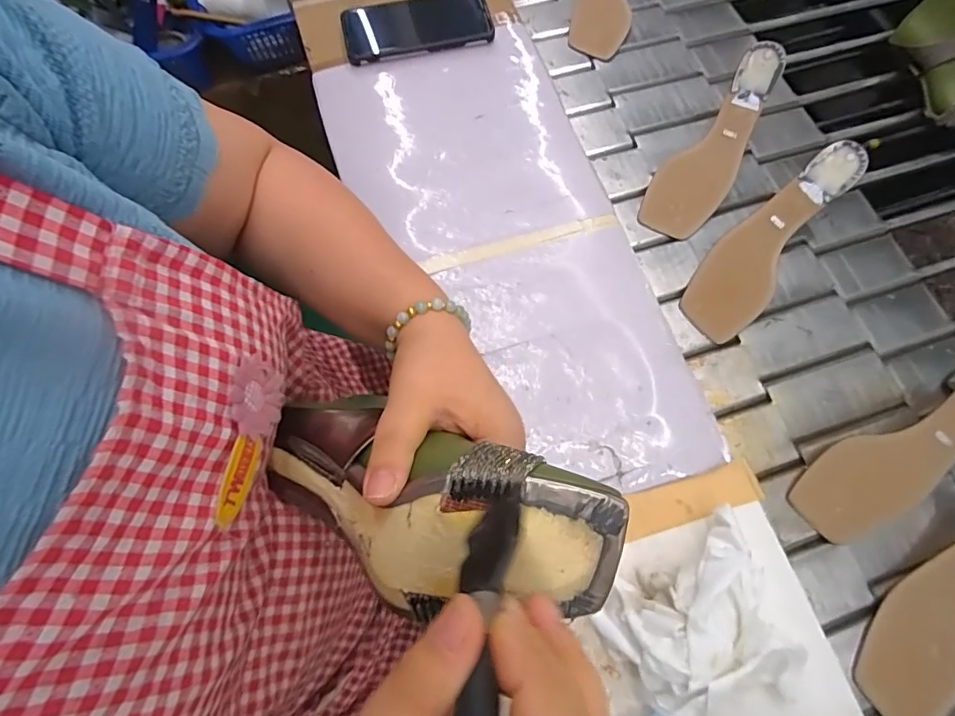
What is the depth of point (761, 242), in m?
0.500
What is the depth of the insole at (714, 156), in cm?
55.0
